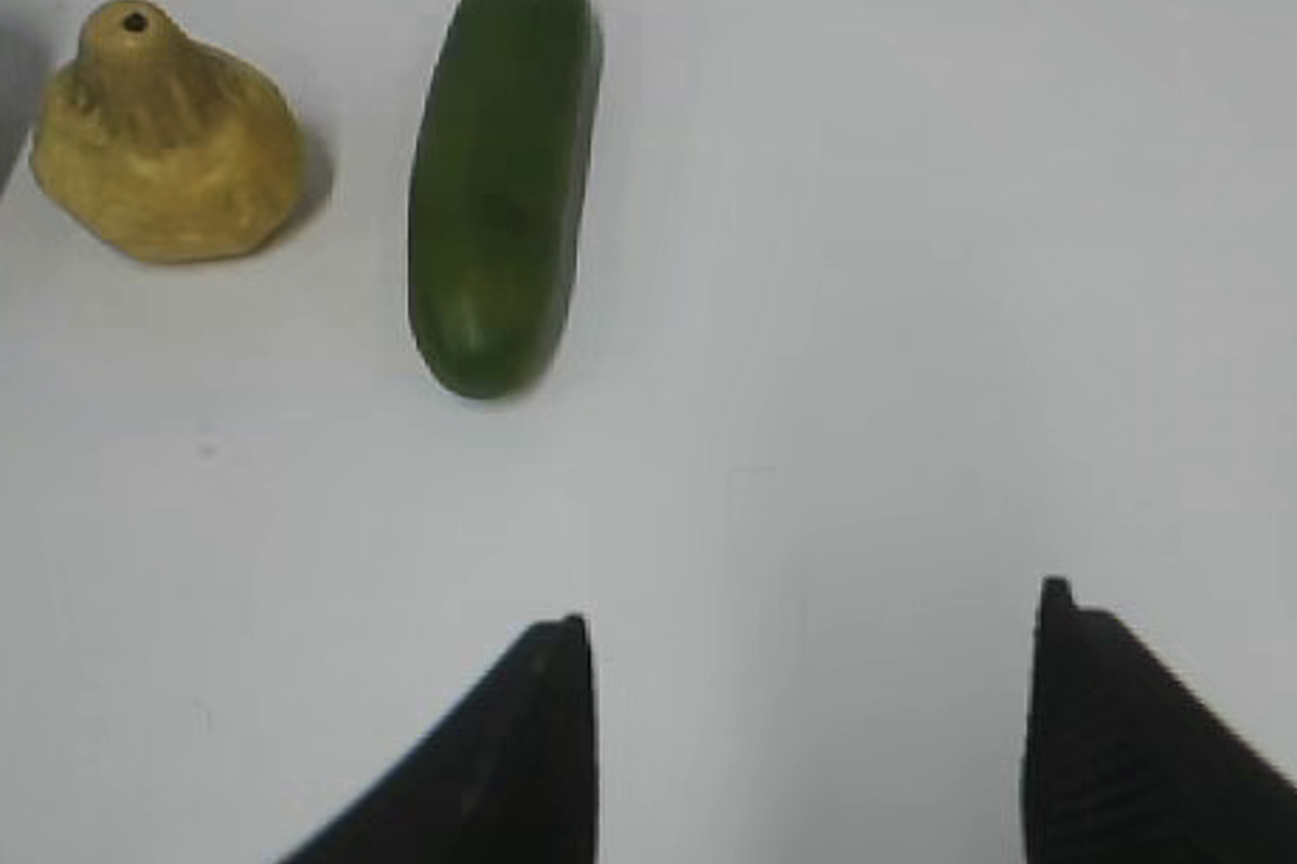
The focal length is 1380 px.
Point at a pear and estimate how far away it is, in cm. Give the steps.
Pixel: (164, 139)
Endpoints: (109, 244), (229, 54)
Size in pixels = sqrt((229 - 109)**2 + (244 - 54)**2) = 225 px
Actual size ~ 6.6 cm
Distance = focal length * actual size / size in pixels = 1380 * 6.6 / 225 = 40.5 cm
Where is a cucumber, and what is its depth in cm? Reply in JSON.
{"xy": [499, 170], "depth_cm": 40.9}
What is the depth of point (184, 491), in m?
0.39
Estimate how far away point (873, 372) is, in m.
0.41
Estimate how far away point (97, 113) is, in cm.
38.6
